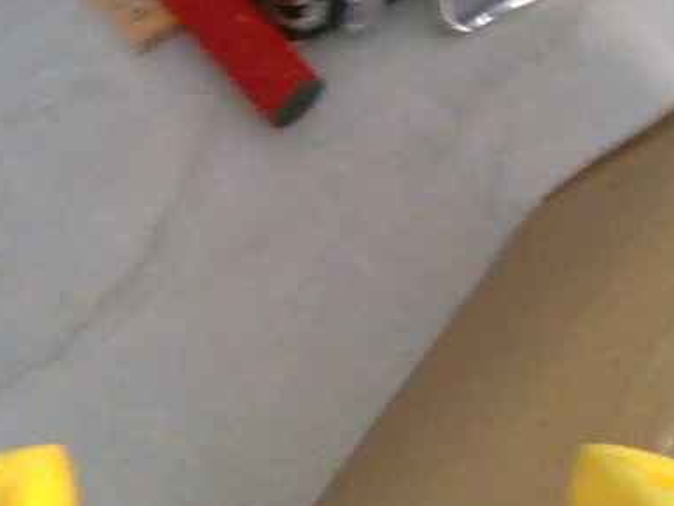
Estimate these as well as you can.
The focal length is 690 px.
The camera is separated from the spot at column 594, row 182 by 32.0cm.
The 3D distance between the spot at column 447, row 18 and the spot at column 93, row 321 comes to 27.2cm.
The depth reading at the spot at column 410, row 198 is 39.7cm.
